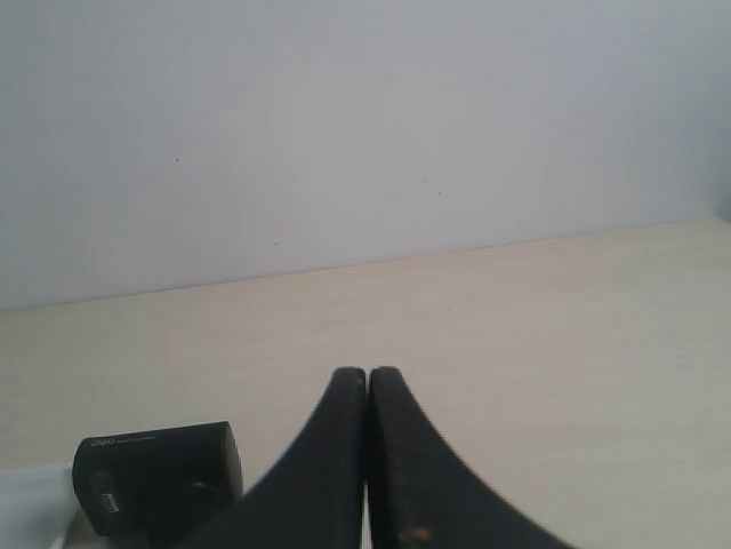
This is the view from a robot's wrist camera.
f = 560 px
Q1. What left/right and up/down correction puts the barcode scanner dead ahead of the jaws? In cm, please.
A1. 12.3 centimetres to the left, then 18.0 centimetres down

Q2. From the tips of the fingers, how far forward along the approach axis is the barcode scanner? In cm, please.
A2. 17.5 centimetres

